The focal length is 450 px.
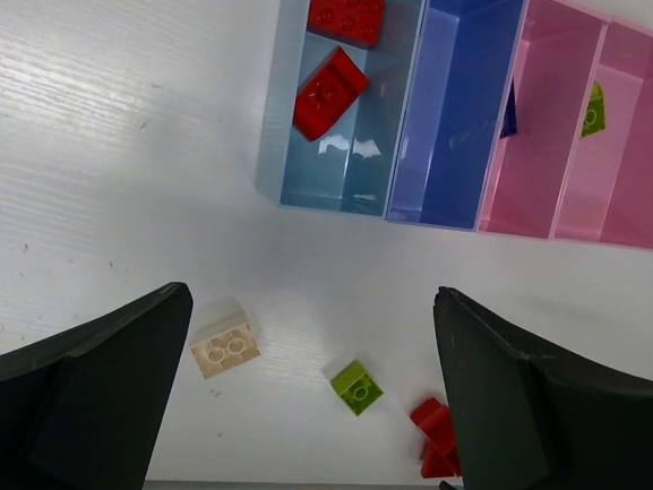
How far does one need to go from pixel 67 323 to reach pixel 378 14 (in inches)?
12.03

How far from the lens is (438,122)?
366mm

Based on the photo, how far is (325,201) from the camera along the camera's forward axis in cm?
33.5

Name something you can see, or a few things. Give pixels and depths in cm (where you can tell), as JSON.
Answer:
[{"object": "dark brick", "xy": [508, 111]}, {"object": "light blue bin", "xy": [346, 178], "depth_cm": 34.8}, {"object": "containers", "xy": [461, 105], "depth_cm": 34.2}, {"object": "wider pink bin", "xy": [629, 183], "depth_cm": 43.9}, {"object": "cream lego", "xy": [225, 345], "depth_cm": 33.0}, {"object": "lime brick", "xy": [592, 108]}]

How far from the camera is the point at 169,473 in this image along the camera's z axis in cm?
36.2

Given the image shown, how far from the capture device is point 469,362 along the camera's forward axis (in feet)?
0.363

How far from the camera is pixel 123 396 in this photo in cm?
10.2

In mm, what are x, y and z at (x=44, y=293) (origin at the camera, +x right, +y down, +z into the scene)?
(-191, 33, 297)

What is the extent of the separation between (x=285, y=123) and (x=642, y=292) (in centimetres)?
48.6

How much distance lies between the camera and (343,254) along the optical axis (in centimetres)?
36.8

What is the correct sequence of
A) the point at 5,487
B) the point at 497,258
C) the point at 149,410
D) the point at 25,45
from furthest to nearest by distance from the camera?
1. the point at 497,258
2. the point at 25,45
3. the point at 149,410
4. the point at 5,487

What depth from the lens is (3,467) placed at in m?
0.067

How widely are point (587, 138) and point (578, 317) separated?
7.67 inches

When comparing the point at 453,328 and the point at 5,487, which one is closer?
the point at 5,487

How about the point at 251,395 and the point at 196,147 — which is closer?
the point at 196,147

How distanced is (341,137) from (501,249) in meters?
0.199

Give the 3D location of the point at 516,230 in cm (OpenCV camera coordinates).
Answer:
(15.9, -1.2, 37.0)

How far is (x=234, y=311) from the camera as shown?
1.140 feet
